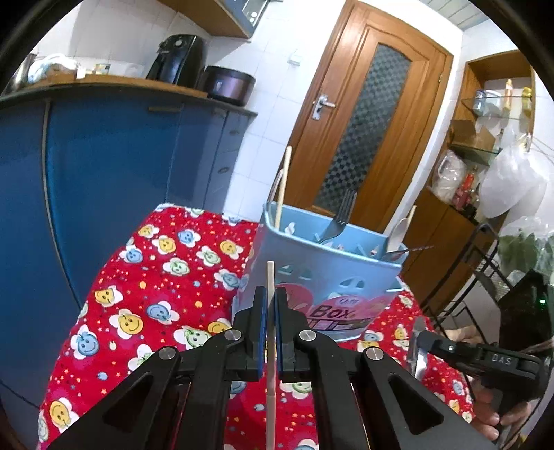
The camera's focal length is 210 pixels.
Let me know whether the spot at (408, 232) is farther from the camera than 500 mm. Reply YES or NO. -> YES
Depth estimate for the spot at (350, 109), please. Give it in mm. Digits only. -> 1095
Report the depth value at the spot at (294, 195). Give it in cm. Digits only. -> 141.9
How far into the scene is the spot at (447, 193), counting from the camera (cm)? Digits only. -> 90.5
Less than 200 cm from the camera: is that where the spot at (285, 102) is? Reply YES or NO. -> YES
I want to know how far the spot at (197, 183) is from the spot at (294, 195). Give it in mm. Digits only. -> 688
